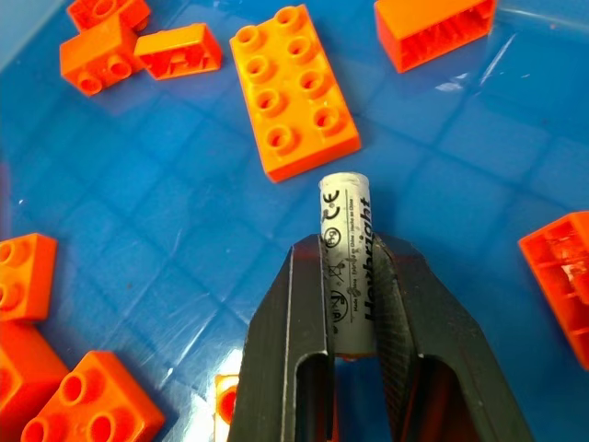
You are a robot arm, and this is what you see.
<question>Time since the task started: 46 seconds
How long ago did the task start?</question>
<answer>The task started 46 seconds ago.</answer>
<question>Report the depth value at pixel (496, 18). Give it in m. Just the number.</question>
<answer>0.121</answer>
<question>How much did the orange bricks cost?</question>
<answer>I can't tell their price from the photo.</answer>
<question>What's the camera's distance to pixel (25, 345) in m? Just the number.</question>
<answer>0.119</answer>
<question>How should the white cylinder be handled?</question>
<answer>Grip it gently around its sides so that it isn't crushed or dented.</answer>
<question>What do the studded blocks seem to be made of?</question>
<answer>They seem to be made of hard plastic.</answer>
